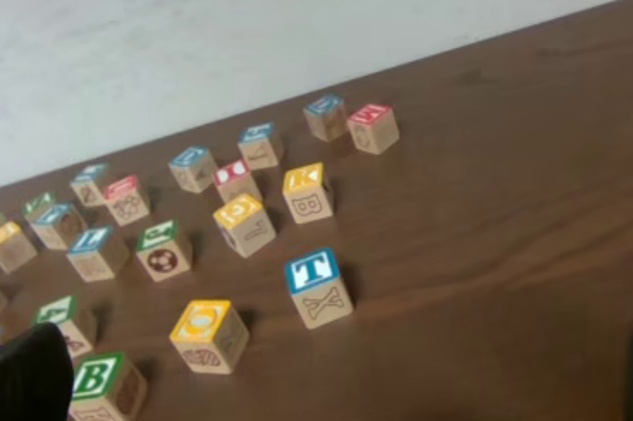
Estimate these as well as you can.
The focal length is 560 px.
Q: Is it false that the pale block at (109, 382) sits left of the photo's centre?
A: no
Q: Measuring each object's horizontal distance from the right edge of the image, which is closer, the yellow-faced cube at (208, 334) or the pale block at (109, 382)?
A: the yellow-faced cube
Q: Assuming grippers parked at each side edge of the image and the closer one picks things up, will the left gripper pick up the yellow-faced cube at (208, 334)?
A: yes
